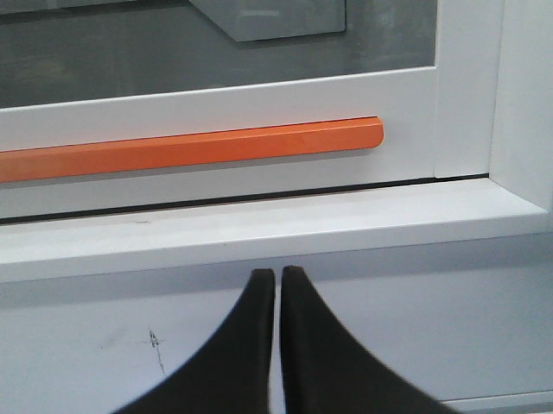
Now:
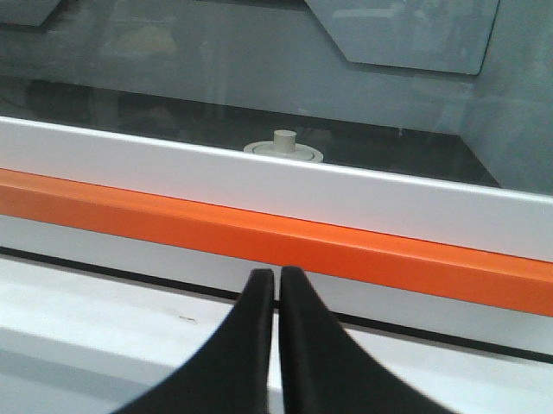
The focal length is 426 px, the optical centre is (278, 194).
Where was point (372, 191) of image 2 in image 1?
[247, 98]
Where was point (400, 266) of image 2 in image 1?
[276, 141]
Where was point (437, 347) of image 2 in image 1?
[319, 196]
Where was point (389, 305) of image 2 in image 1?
[281, 177]
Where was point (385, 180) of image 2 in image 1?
[252, 87]
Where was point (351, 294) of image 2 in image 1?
[254, 177]
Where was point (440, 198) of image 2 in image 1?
[290, 91]
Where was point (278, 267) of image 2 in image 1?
[197, 166]
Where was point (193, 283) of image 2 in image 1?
[141, 203]
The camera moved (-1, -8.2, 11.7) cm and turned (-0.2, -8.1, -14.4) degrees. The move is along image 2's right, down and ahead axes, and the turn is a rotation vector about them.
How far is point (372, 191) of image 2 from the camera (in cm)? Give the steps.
In image 1: (247, 98)
Lens distortion: small
With the camera's turn undone = (247, 98) rotated by (0.2, 8.1, 14.4) degrees = (332, 99)
Shift in y = 99 − 191 = -92 px
Pixels from centre = 99 − 194 = -95 px
Depth = (focal length × move down − pixels from centre × move ahead) ÷ shift = (426 × (-8.2) − (-95) × 11.7) ÷ (-92) = (-3493.2 − (-1111.5)) ÷ (-92) = -2381.7 ÷ (-92) = 25.9 cm
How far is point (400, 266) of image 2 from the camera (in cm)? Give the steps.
In image 1: (276, 141)
Lens distortion: small
With the camera's turn undone = (276, 141) rotated by (0.2, 8.1, 14.4) degrees = (350, 148)
Shift in y = 148 − 266 = -118 px
Pixels from centre = 148 − 194 = -46 px
Depth = (focal length × move down − pixels from centre × move ahead) ÷ shift = (426 × (-8.2) − (-46) × 11.7) ÷ (-118) = (-3493.2 − (-538.2)) ÷ (-118) = -2955 ÷ (-118) = 25.0 cm
